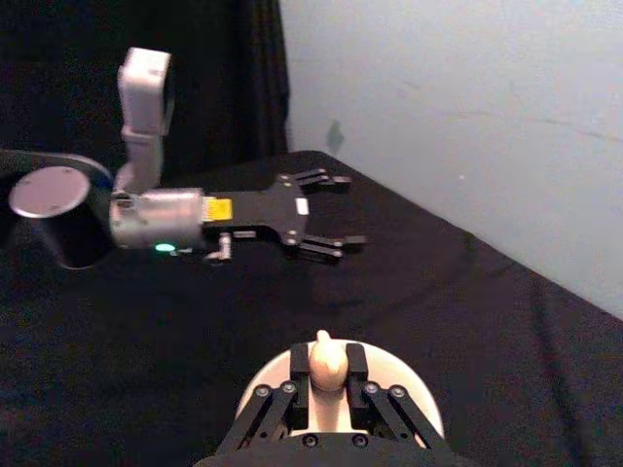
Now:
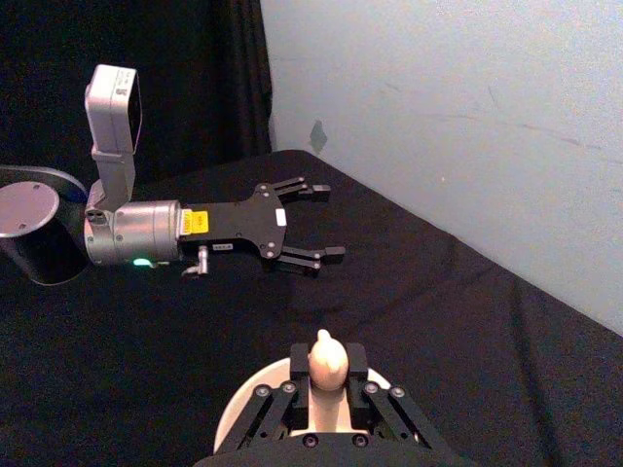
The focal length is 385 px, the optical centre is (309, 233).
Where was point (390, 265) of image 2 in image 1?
[408, 261]
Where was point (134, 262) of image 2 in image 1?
[157, 247]
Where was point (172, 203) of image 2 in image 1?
[197, 191]
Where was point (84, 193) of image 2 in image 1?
[110, 180]
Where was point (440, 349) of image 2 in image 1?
[460, 343]
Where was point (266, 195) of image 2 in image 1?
[287, 184]
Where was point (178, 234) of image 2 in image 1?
[202, 221]
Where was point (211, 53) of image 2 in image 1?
[231, 55]
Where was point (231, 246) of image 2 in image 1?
[253, 233]
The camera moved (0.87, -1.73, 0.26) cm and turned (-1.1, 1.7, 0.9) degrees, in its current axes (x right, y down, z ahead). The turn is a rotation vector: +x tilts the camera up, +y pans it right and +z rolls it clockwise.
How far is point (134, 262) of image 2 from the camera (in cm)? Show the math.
Match in image 1: (157, 247)
Lens distortion: small
Without the rotation = (157, 247) rotated by (1.1, -1.7, -0.9) degrees = (144, 242)
Parallax in y = 242 - 262 = -20 px
Pixels from centre = 242 - 233 = 9 px
Depth = (focal length * move down - pixels from centre * move ahead) / parallax = (385 * (-1.73) - 9 * 0.26) / (-20) = (-666.05 - 2.34) / (-20) = -668.39 / (-20) = 33.4 cm
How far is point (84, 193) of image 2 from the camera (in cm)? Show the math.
Match in image 1: (110, 180)
Lens distortion: small
Without the rotation = (110, 180) rotated by (1.1, -1.7, -0.9) degrees = (94, 175)
Parallax in y = 175 - 193 = -18 px
Pixels from centre = 175 - 233 = -58 px
Depth = (focal length * move down - pixels from centre * move ahead) / parallax = (385 * (-1.73) - (-58) * 0.26) / (-18) = (-666.05 - (-15.08)) / (-18) = -650.97 / (-18) = 36.2 cm
